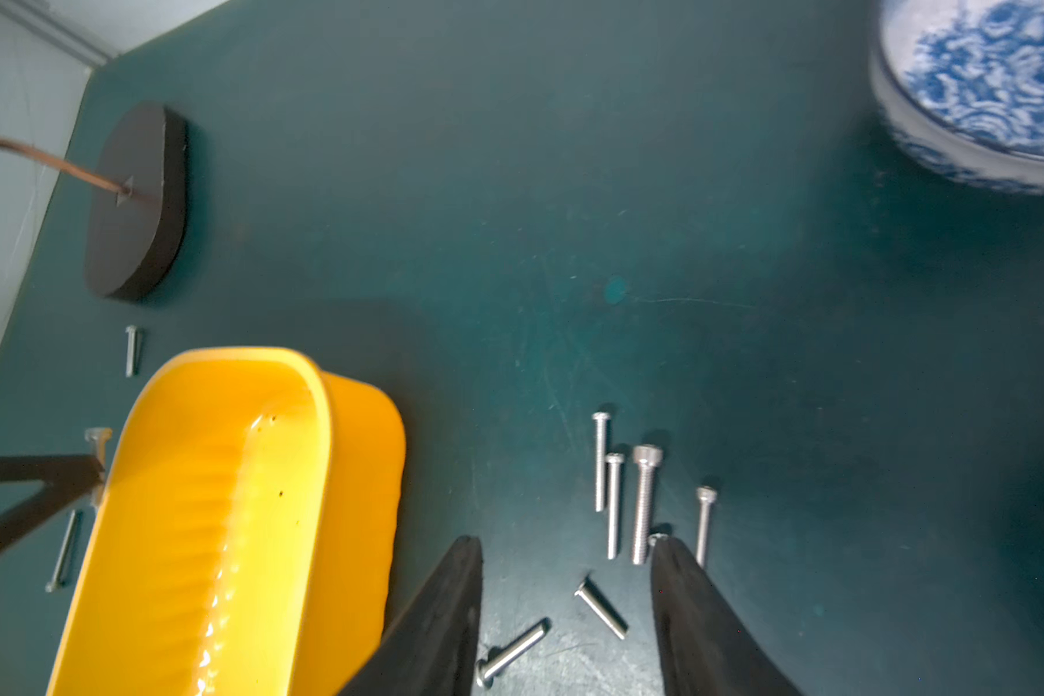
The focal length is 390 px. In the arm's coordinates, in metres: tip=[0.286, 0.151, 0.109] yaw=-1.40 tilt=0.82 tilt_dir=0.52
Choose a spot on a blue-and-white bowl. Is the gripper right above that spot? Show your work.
Blue-and-white bowl: pixel (984, 71)
Spot straight below the gripper: (623, 522)
Offset right in the picture ≈ 0.145 m
Offset up in the picture ≈ 0.150 m
Picture right, in the arm's axes = (cos(yaw), sin(yaw)) = (cos(-1.40), sin(-1.40)) = (0.170, -0.985)
Picture up, in the arm's axes = (-sin(yaw), cos(yaw)) = (0.985, 0.170)
Move = offset right * picture right + offset up * picture up = 0.145 * (0.170, -0.985) + 0.150 * (0.985, 0.170) = (0.172, -0.117) m
Goal = tip + move = (0.286, 0.151) + (0.172, -0.117) = (0.458, 0.034) m
Distance to move = sqrt(0.172^2 + (-0.117)^2) = 0.208 m
Lined up (within 0.02 m)? 0.208 >= 0.02, so no
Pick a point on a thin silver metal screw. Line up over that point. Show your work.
Thin silver metal screw: pixel (706, 494)
Spot straight below the gripper: (623, 522)
Offset right in the picture ≈ 0.038 m
Offset up in the picture ≈ 0.013 m
Picture right, in the arm's axes = (cos(yaw), sin(yaw)) = (cos(-1.40), sin(-1.40)) = (0.170, -0.985)
Picture up, in the arm's axes = (-sin(yaw), cos(yaw)) = (0.985, 0.170)
Move = offset right * picture right + offset up * picture up = 0.038 * (0.170, -0.985) + 0.013 * (0.985, 0.170) = (0.019, -0.035) m
Goal = tip + move = (0.286, 0.151) + (0.019, -0.035) = (0.305, 0.116) m
Distance to move = sqrt(0.019^2 + (-0.035)^2) = 0.040 m
Lined up already (within 0.02 m)? 0.040 >= 0.02, so no
